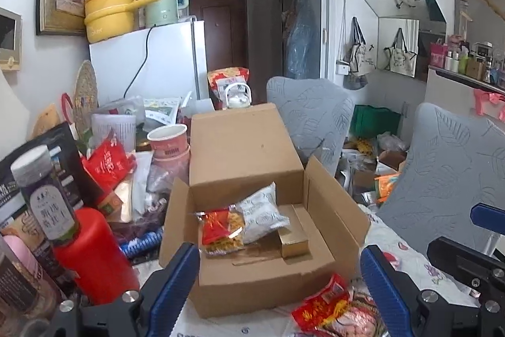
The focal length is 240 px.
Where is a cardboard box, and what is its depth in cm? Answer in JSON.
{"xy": [295, 245], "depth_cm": 38.5}
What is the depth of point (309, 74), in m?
2.047
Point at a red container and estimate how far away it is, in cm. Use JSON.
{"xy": [104, 272], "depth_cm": 25.8}
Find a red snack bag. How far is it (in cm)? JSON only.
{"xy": [109, 164], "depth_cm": 45.4}
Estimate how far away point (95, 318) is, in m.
0.057
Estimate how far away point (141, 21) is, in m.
0.788
